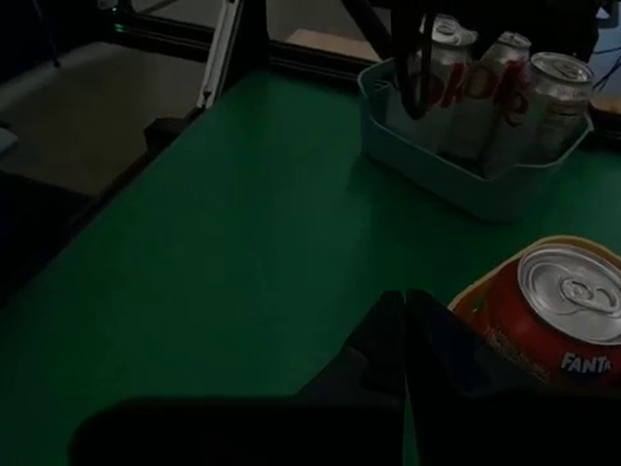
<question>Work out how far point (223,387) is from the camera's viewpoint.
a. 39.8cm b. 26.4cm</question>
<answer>b</answer>
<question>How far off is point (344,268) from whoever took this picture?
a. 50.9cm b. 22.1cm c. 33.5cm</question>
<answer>c</answer>
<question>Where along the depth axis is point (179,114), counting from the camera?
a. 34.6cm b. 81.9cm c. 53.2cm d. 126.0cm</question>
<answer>c</answer>
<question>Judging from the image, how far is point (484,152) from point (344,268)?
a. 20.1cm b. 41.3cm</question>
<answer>a</answer>
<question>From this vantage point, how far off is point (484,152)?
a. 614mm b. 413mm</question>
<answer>b</answer>
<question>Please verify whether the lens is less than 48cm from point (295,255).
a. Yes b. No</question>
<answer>a</answer>
